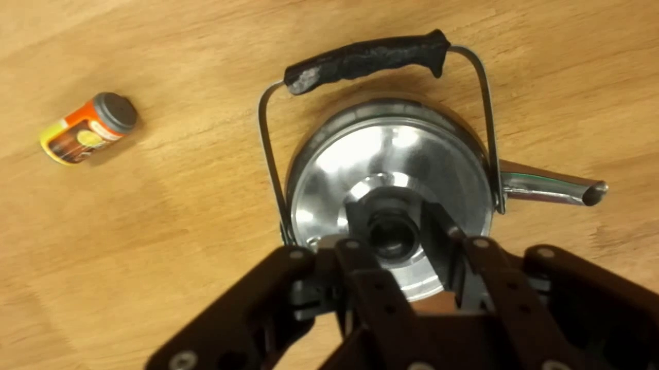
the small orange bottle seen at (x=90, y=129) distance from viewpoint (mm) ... 231
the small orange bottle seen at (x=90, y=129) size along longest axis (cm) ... 5.9
